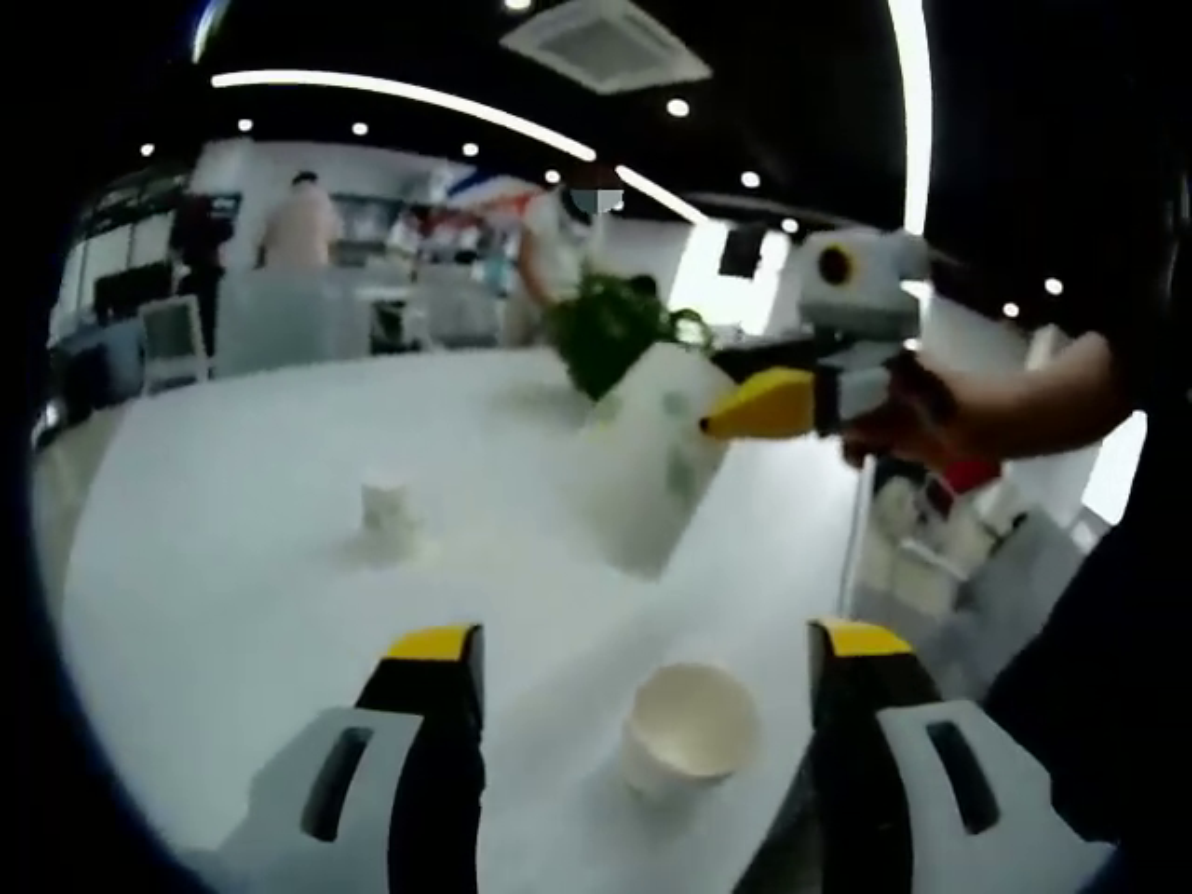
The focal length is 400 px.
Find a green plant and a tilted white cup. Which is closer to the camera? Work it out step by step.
Green plant: pixel (615, 326), depth ~ 68.9 cm
Tilted white cup: pixel (652, 466), depth ~ 14.6 cm
Compare the depths: 14.6 < 68.9
Closer: tilted white cup
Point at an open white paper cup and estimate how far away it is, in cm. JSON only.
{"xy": [686, 723], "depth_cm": 17.3}
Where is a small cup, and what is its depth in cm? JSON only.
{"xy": [386, 507], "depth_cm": 30.5}
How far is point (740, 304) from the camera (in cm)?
480.4
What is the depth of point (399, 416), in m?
0.620
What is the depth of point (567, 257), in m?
1.380
